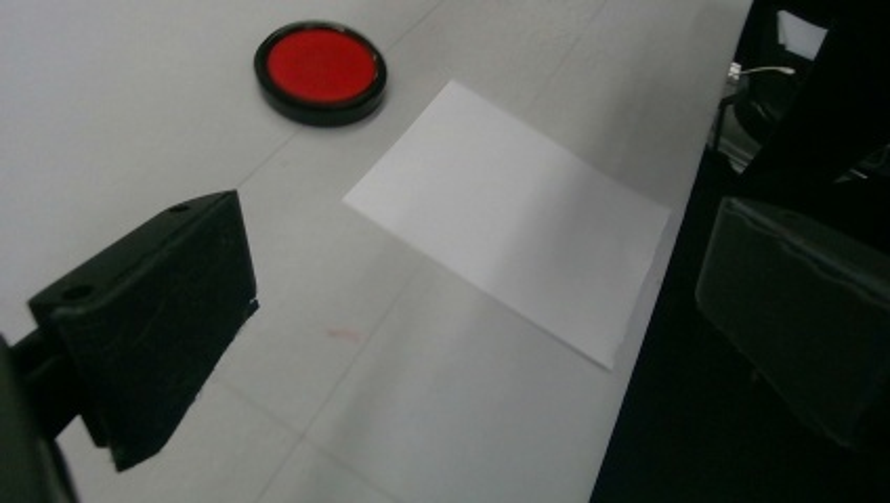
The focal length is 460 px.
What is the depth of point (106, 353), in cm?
5.6
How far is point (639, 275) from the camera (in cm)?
23.4
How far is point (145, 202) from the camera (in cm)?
20.0
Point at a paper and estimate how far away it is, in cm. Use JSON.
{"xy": [542, 231], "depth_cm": 23.5}
